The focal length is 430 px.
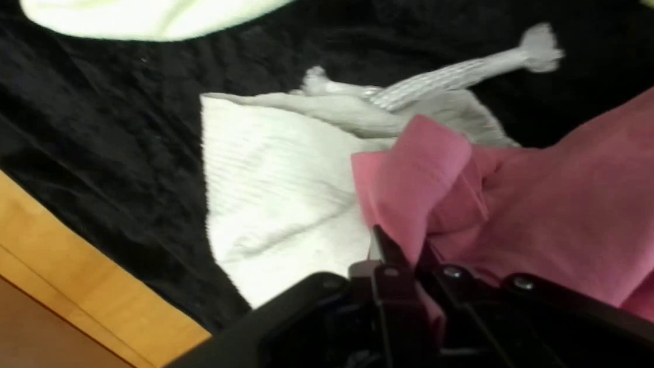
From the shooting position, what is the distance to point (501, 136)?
24.9cm

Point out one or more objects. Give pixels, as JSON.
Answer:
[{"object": "knotted white rope", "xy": [446, 76]}, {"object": "white towel", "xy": [276, 188]}, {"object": "pink t-shirt", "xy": [557, 216]}]

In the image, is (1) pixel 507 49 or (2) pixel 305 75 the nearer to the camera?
(1) pixel 507 49

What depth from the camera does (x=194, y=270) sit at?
335 mm

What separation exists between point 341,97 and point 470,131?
0.255 ft

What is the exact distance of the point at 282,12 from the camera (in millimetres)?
248

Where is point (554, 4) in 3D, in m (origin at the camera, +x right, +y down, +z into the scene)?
(0.118, -0.093, 0.227)

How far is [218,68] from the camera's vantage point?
0.269 metres

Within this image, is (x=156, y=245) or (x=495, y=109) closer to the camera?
(x=495, y=109)

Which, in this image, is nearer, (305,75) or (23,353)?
(305,75)

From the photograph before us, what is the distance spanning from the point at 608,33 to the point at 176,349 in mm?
393

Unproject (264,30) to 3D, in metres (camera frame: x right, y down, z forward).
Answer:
(-0.037, -0.090, 0.255)

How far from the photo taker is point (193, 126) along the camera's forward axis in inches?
11.29

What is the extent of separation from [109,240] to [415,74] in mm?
263

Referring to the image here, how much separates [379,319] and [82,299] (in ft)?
1.200

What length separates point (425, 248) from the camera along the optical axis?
0.147m

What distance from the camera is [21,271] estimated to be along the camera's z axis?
373 millimetres

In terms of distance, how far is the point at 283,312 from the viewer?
0.106 metres
